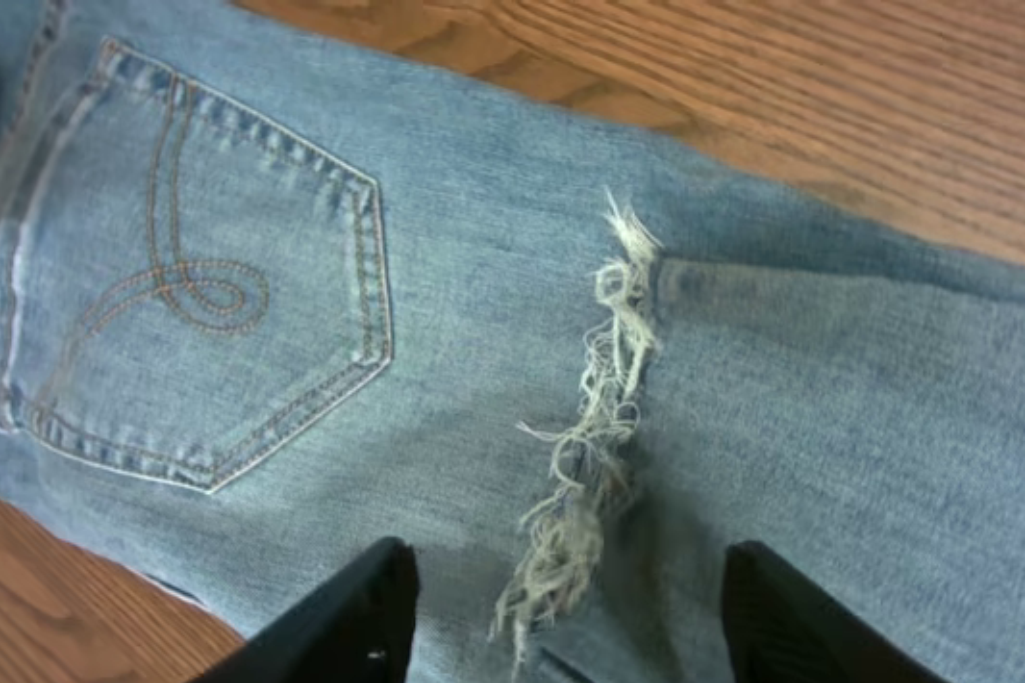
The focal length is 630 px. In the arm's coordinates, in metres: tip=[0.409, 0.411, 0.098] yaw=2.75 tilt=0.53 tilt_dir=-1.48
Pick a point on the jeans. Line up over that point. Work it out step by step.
Jeans: at (306, 278)
Spot straight below the gripper: (647, 475)
Error right in the picture ≈ -0.112 m
Error up in the picture ≈ 0.060 m
Picture right, in the arm's axes = (cos(yaw), sin(yaw)) = (cos(2.75), sin(2.75)) = (-0.924, 0.382)
Picture up, in the arm's axes = (-sin(yaw), cos(yaw)) = (-0.382, -0.924)
Move = error right × picture right + error up × picture up = -0.112 × (-0.924, 0.382) + 0.060 × (-0.382, -0.924) = (0.081, -0.098) m
New position = tip + move = (0.409, 0.411) + (0.081, -0.098) = (0.490, 0.313) m
Length of the move = √(0.081² + (-0.098)²) = 0.127 m
Lined up already (within 0.02 m)? 0.127 ≥ 0.02, so no
